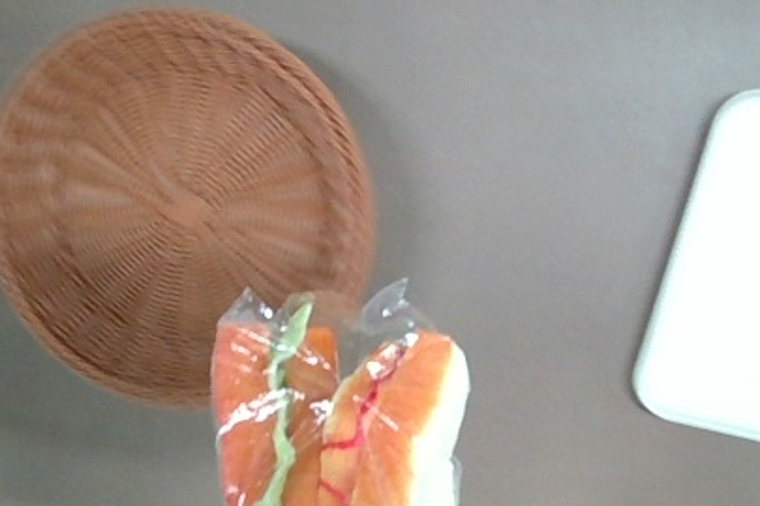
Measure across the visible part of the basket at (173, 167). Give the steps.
Real span: about 28.8 cm
Opposite edges: (13, 303), (325, 88)
Span in pixels = sqrt((325 - 13)^2 + (303 - 88)^2) = 379 px
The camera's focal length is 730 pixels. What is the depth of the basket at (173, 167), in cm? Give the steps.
Depth = focal length * real span / span in pixels = 730 * 28.8 / 379 = 55.5 cm
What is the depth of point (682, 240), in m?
0.569
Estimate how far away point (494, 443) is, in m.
0.612
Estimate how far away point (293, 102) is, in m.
0.532
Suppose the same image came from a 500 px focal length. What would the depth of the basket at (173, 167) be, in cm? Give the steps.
Depth = focal length * real span / span in pixels = 500 * 28.8 / 379 = 38.0 cm
